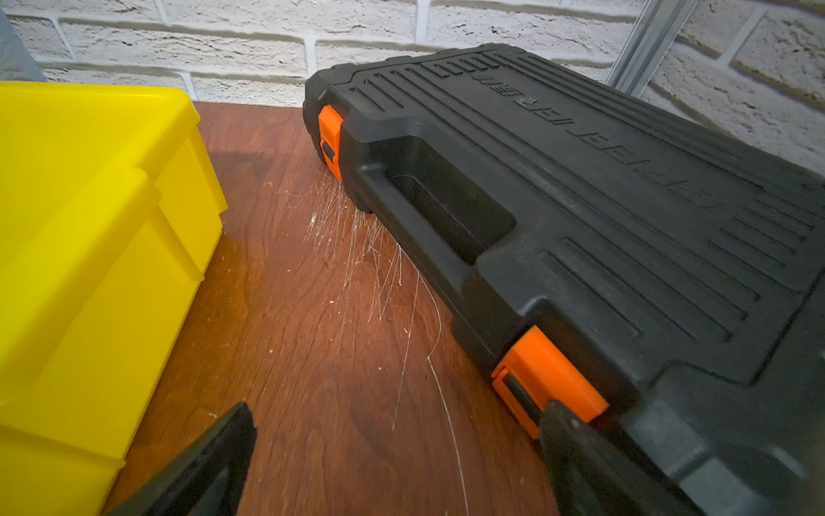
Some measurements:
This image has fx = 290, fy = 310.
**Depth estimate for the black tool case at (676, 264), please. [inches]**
5.4 inches.

